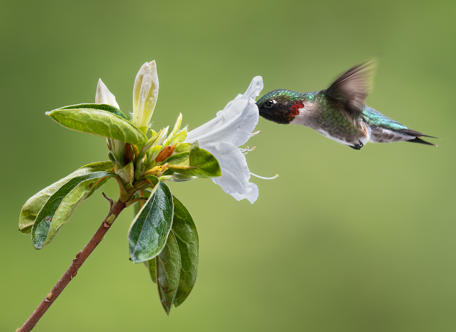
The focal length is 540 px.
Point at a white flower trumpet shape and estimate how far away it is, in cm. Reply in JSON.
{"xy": [230, 140], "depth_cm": 18.9}
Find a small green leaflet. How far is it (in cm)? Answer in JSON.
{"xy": [185, 250], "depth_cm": 19.8}
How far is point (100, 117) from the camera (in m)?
0.17
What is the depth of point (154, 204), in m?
0.18
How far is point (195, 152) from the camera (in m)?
0.17
